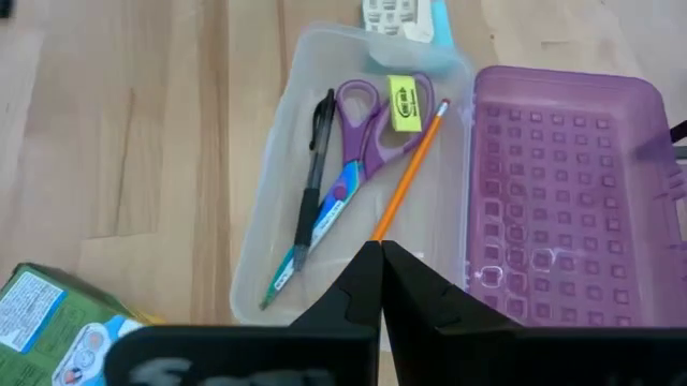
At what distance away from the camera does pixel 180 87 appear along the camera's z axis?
264 mm

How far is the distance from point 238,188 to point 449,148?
6.21 inches

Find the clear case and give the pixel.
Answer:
(281, 161)

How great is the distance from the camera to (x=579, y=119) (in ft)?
0.936

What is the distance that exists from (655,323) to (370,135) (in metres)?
0.232

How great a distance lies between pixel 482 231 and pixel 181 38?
0.278 metres

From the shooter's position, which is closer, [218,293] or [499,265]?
[218,293]

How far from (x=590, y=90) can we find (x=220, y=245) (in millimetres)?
301

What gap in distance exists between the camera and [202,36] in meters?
0.282

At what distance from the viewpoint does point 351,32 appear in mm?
294

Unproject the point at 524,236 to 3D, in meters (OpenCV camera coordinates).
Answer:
(0.128, 0.030, 0.247)

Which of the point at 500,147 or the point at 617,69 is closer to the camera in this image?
the point at 500,147

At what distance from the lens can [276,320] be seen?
21.5 centimetres

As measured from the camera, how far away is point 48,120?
243mm

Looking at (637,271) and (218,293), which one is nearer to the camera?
(218,293)

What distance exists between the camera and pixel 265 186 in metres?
0.244

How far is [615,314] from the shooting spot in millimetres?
233

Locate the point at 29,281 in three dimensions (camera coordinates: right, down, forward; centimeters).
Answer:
(-16.6, 4.5, 18.1)
